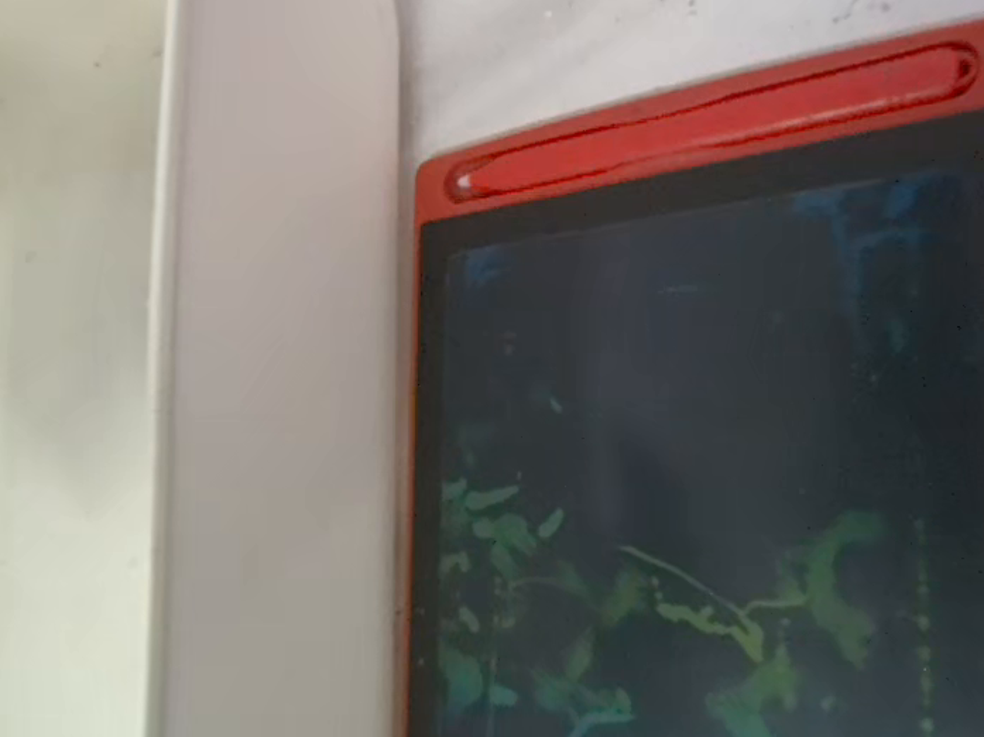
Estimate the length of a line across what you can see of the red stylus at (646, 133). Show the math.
True size ≈ 12.4 cm
Edges: (445, 180), (977, 58)
Apparent size = √((977 − 445)² + (180 − 58)²) = 546 px
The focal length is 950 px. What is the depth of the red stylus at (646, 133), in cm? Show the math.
Distance = focal length × true size / apparent size = 950 × 12.4 / 546 = 21.6 cm
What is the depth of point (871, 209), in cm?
18.1
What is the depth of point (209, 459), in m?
0.184
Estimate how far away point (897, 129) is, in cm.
18.0
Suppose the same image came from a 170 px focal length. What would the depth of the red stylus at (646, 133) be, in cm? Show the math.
Distance = focal length × true size / apparent size = 170 × 12.4 / 546 = 3.9 cm
